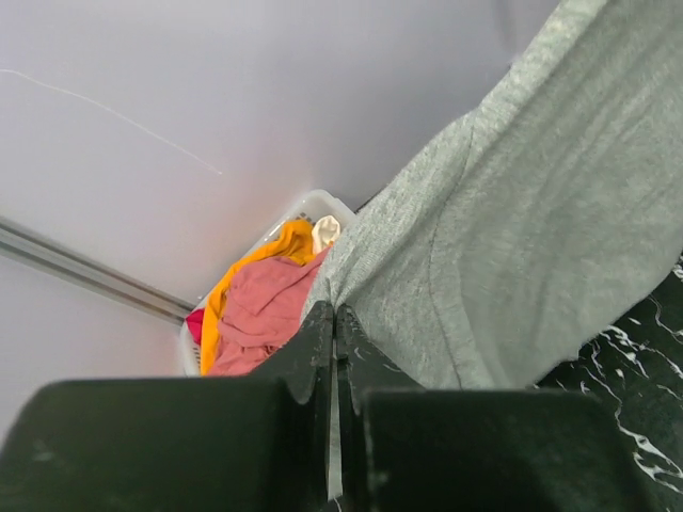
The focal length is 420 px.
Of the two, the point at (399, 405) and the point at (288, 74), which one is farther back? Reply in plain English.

Ranking the point at (399, 405) and the point at (288, 74) by depth, the farther comes out as the point at (288, 74).

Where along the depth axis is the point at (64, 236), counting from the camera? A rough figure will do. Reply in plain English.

The range from the camera to the point at (64, 236) is 55 centimeters.

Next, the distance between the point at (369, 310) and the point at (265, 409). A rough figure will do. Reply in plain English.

The straight-line distance between the point at (369, 310) and the point at (265, 409) is 13 centimeters.

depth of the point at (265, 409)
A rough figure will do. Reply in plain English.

In camera coordinates, the point at (265, 409) has a depth of 3 centimeters.

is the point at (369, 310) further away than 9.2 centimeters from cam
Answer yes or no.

Yes.

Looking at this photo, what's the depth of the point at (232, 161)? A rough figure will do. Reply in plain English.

From the viewpoint of this photo, the point at (232, 161) is 58 centimeters away.

